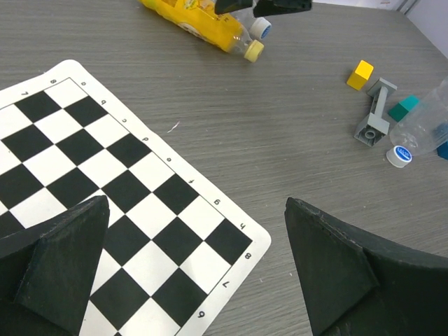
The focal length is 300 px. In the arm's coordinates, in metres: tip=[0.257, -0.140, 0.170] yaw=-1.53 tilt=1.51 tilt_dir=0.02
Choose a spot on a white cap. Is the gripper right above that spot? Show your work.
White cap: at (398, 154)
Where the gripper would land: (155, 288)
Offset right in the picture: about 0.330 m
Offset up in the picture: about 0.197 m
Picture right, in the arm's axes = (cos(yaw), sin(yaw)) = (cos(-1.53), sin(-1.53)) = (0.041, -0.999)
Picture up, in the arm's axes = (-sin(yaw), cos(yaw)) = (0.999, 0.041)
Move = offset right * picture right + offset up * picture up = 0.330 * (0.041, -0.999) + 0.197 * (0.999, 0.041) = (0.210, -0.322) m
New position = tip + move = (0.257, -0.140) + (0.210, -0.322) = (0.467, -0.462) m
Distance to move = sqrt(0.210^2 + (-0.322)^2) = 0.384 m
Lined up (within 0.02 m)? 0.384 >= 0.02, so no
